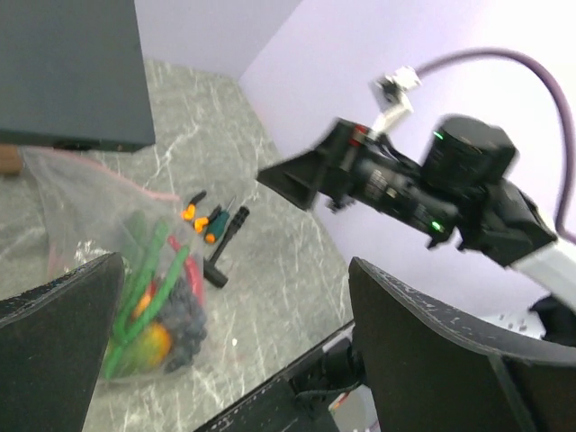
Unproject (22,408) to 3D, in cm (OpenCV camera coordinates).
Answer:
(-5.8, 4.2, 7.9)

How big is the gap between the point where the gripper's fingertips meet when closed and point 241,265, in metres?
0.552

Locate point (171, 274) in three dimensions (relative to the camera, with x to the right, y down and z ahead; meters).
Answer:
(-0.148, 0.074, 0.481)

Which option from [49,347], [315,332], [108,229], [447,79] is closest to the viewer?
[49,347]

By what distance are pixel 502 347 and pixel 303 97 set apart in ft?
3.166

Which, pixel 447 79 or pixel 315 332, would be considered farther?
pixel 447 79

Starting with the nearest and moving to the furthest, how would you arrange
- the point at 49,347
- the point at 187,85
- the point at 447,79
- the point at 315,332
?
the point at 49,347 < the point at 315,332 < the point at 447,79 < the point at 187,85

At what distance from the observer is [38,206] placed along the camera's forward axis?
48.4 centimetres

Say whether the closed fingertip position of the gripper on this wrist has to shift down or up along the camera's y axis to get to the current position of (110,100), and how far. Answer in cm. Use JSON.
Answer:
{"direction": "up", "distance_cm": 12.3}

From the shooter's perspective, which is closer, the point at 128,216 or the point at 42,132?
the point at 42,132

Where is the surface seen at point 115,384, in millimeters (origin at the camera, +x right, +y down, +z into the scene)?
(-201, 197, 434)

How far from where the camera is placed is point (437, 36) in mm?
793

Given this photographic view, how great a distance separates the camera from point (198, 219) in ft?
2.171

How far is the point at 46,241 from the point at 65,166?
133mm

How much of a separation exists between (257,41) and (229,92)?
0.476 feet

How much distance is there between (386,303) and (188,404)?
45.9 centimetres

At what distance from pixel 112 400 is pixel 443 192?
423mm

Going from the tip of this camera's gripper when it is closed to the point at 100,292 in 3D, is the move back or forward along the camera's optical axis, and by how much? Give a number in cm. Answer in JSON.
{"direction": "back", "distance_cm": 2.7}

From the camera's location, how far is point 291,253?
0.814m

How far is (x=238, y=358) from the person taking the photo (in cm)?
57.8

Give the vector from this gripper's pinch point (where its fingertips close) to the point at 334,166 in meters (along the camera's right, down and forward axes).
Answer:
(0.066, -0.068, 0.254)

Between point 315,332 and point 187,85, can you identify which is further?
point 187,85

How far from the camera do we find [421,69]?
816 millimetres

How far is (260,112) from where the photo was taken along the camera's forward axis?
3.486ft

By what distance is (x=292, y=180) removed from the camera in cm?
42.6

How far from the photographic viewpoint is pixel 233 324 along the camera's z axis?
0.606m

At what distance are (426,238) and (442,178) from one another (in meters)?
0.499
